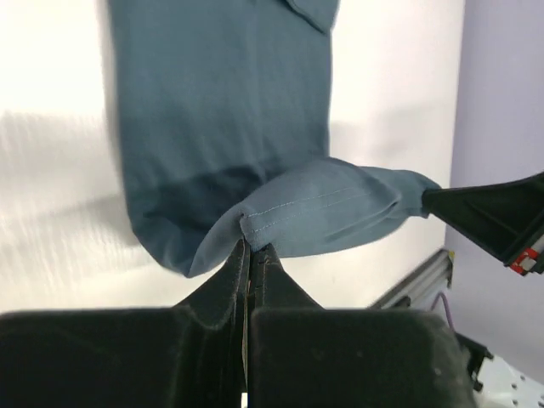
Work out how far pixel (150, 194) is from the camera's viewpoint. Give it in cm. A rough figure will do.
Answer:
Roughly 23 cm.
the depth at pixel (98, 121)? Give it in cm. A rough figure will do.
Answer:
Roughly 20 cm.
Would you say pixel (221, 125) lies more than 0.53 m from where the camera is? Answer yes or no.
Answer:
No.
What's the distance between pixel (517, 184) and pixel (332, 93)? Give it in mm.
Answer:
Roughly 194 mm.
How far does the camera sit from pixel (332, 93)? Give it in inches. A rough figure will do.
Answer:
Roughly 14 in.
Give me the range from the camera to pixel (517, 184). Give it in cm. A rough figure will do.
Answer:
Roughly 25 cm.
